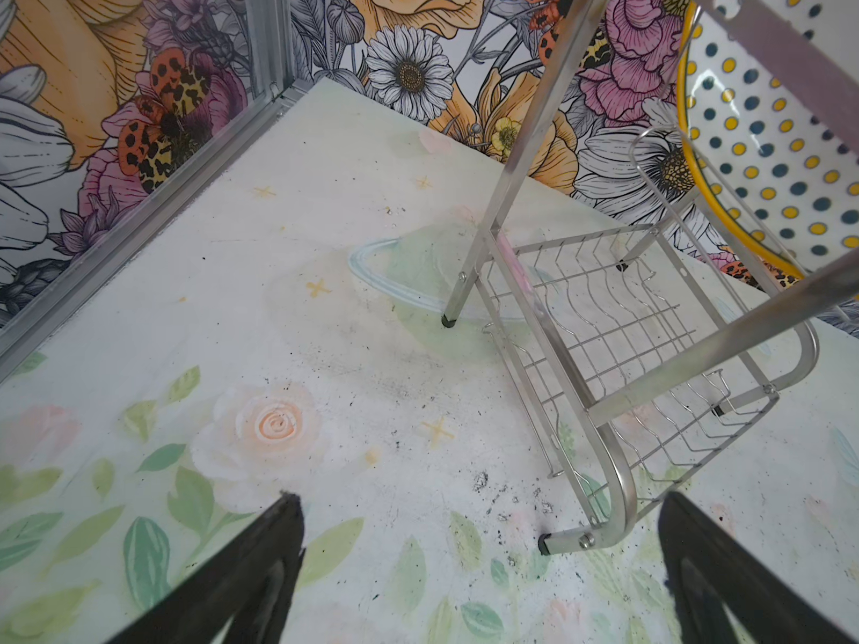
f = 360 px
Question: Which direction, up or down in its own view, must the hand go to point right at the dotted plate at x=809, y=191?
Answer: It's up.

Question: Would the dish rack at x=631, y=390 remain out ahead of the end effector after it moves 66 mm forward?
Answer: Yes.

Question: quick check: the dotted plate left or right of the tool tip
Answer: Looks like right.

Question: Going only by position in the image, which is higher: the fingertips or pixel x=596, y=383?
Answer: In the image, pixel x=596, y=383 appears higher than the fingertips.

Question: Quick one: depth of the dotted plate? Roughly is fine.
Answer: 185 mm or so.

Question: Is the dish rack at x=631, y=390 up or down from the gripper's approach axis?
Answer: It's down in the gripper's frame.

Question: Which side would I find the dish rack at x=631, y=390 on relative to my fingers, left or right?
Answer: Should be right.

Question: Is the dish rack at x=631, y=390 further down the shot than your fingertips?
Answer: No.

